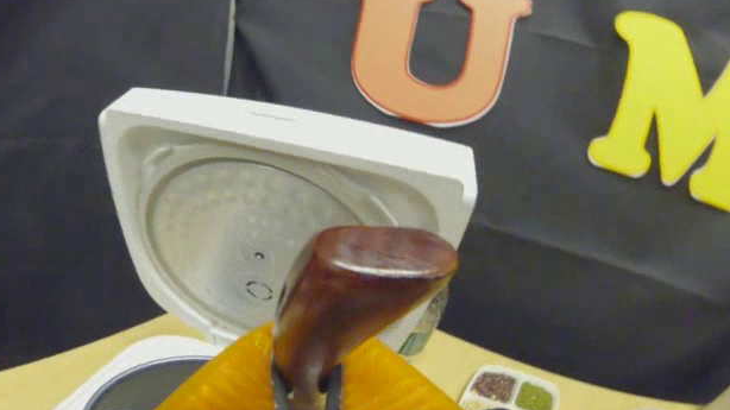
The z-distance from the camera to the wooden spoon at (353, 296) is 0.076 m.
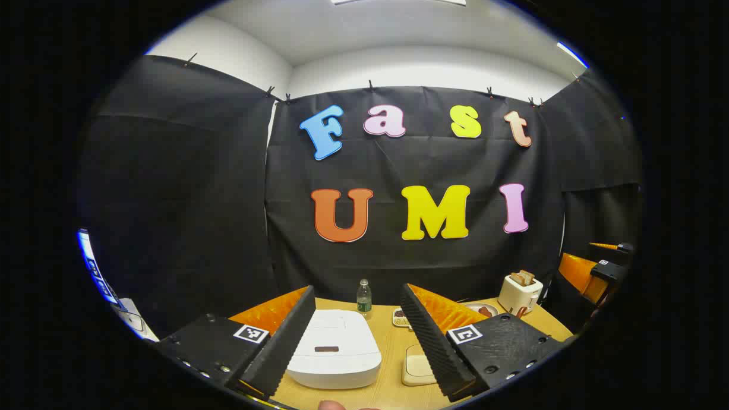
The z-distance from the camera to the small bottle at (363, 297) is 0.620 m.
